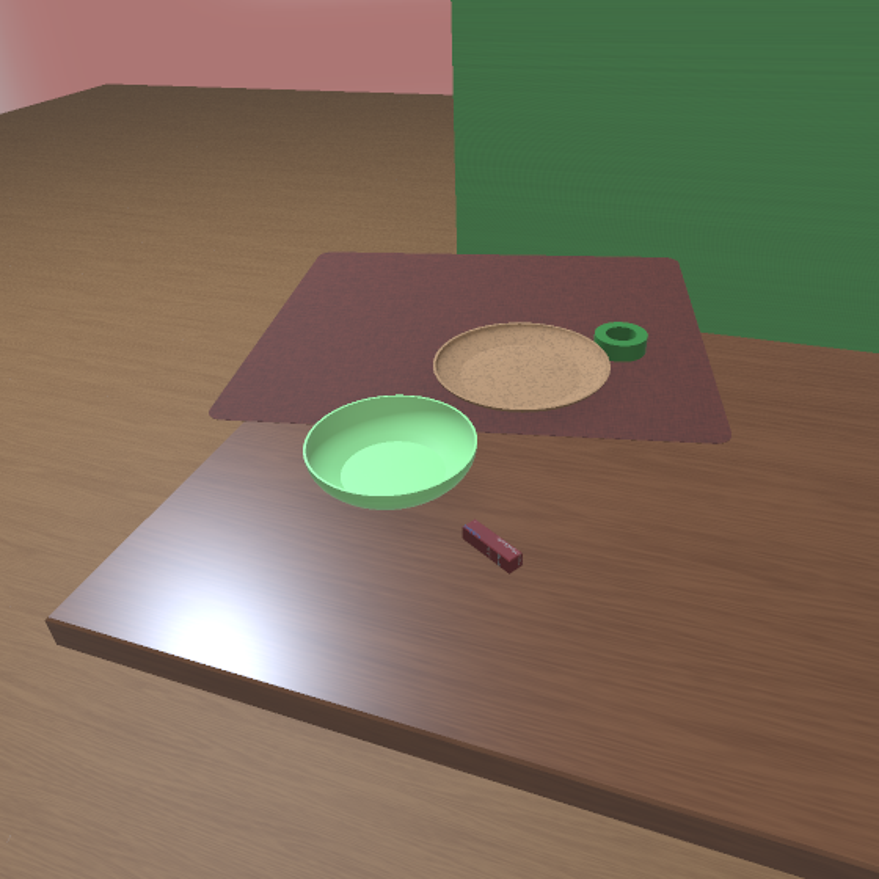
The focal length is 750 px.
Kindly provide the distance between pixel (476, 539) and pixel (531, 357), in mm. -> 295
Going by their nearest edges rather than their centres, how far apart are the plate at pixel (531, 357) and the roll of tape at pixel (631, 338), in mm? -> 5
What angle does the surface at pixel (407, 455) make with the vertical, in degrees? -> 90
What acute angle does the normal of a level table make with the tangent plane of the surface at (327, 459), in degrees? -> 50
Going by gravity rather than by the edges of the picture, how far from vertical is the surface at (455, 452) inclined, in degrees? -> 52
